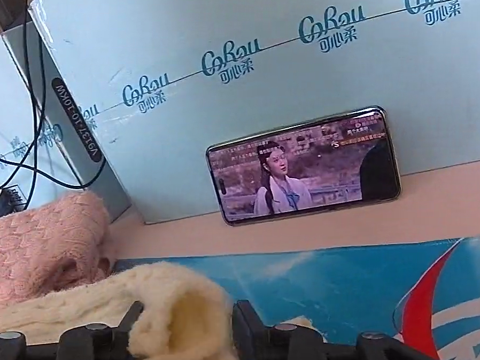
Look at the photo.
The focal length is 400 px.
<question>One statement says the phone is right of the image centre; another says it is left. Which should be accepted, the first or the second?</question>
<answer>the first</answer>
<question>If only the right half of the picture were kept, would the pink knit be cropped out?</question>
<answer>yes</answer>
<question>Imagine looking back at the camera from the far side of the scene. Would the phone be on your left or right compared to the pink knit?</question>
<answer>left</answer>
